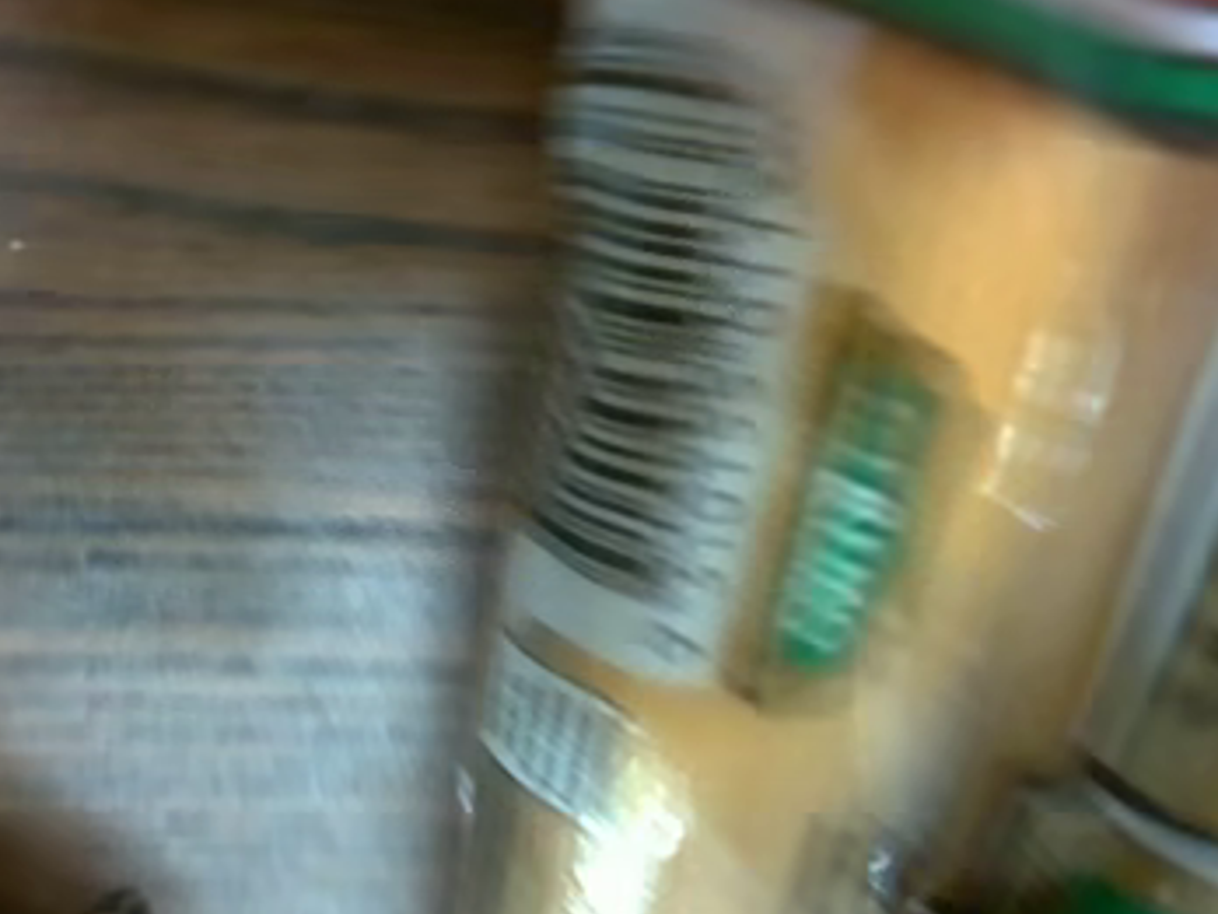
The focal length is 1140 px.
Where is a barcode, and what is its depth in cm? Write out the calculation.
Position in the image: (684, 278)
Edge pixels: (647, 665), (691, 47)
Span in pixels = sqrt((691 - 647)^2 + (665 - 47)^2) = 620 px
Real span: about 4.7 cm
Depth = focal length * real span / span in pixels = 1140 * 4.7 / 620 = 8.6 cm
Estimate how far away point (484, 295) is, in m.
0.102
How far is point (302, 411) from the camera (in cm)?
10.5
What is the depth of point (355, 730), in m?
0.123
